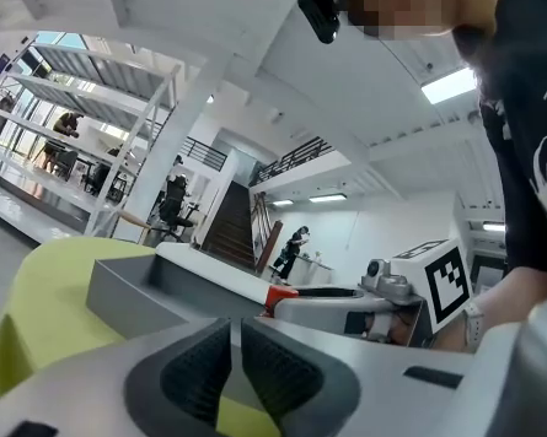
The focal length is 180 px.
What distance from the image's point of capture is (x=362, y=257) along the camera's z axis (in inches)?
142.58

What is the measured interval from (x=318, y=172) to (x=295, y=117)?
155.3 centimetres

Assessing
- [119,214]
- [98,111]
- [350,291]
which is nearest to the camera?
[350,291]

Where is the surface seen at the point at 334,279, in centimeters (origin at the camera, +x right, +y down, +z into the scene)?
(134.7, 128.5, 390.1)

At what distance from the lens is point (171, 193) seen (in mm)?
2820

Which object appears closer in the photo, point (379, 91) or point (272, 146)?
point (379, 91)

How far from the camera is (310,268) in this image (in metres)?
4.332

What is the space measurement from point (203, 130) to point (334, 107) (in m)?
5.139

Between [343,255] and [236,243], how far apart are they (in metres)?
2.403

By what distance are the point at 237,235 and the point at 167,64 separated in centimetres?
618.9

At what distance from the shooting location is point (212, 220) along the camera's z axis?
12.067 feet

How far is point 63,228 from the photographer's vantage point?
3.746ft

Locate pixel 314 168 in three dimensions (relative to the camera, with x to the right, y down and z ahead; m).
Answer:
(0.868, -1.045, 3.929)

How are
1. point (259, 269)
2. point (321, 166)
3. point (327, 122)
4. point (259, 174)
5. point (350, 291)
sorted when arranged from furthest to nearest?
point (259, 174) > point (259, 269) > point (321, 166) > point (327, 122) > point (350, 291)

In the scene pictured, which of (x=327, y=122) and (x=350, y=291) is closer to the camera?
(x=350, y=291)

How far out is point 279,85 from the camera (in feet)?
7.045

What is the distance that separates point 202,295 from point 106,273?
5.97 inches

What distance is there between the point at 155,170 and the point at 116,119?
2.267 ft

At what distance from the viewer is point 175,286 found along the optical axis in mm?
255

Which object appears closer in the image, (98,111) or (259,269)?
(98,111)

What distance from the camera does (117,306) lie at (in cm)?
12.7

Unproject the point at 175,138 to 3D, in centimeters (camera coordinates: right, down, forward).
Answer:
(-96.9, -84.6, 164.5)

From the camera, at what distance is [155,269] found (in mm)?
247
